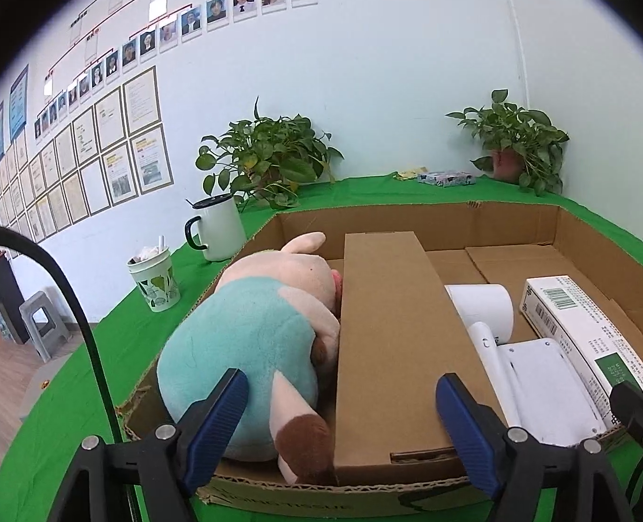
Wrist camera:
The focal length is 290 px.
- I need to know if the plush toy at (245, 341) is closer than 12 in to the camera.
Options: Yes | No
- Yes
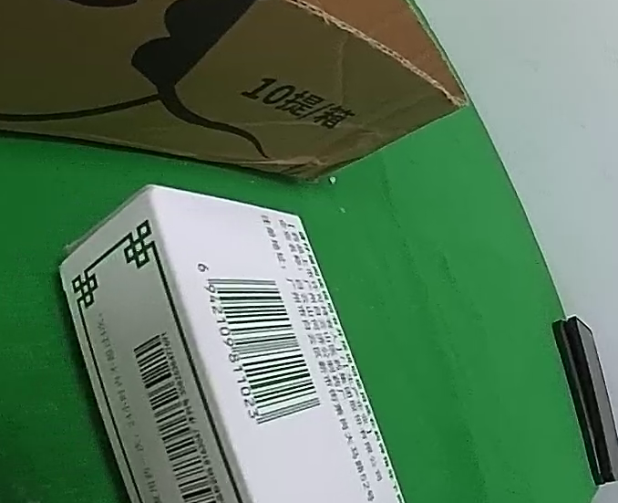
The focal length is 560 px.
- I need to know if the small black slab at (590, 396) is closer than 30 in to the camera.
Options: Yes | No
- Yes
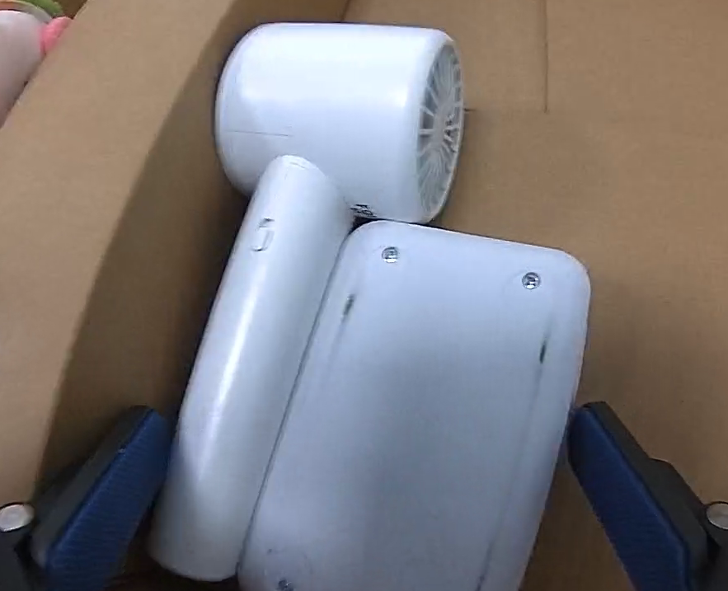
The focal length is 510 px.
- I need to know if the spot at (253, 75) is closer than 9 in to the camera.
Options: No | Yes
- Yes
